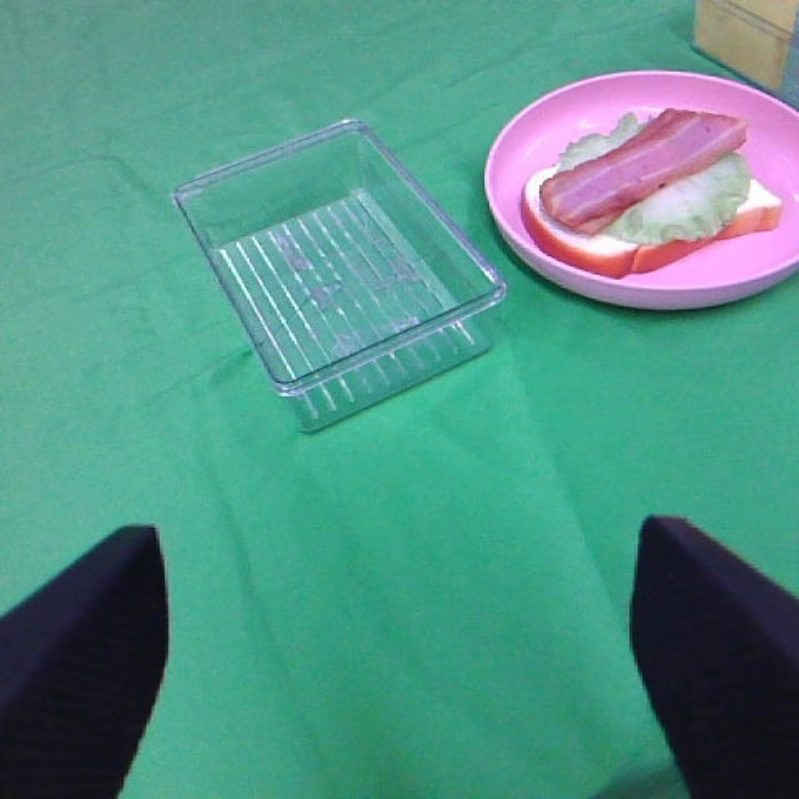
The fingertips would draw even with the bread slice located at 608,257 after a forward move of 0.36 metres.
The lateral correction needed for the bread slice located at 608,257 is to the right.
